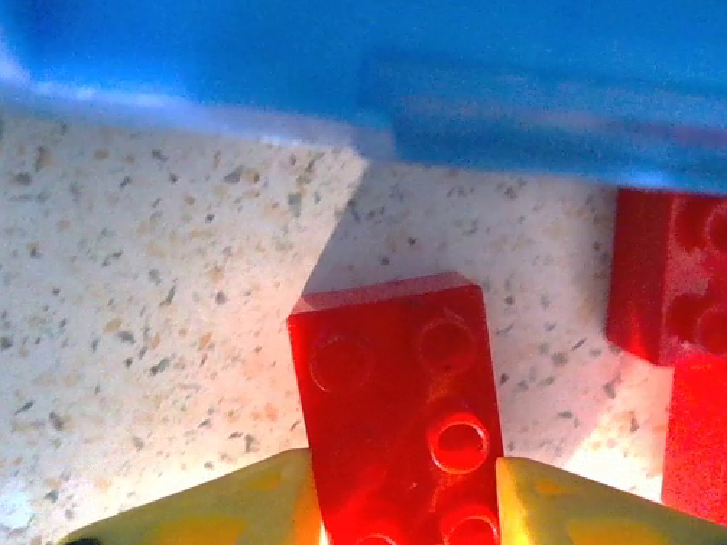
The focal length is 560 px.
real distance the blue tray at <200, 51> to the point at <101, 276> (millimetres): 70
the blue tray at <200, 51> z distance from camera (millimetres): 48
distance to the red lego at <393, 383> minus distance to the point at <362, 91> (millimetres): 37
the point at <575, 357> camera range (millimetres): 109
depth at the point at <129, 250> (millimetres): 106
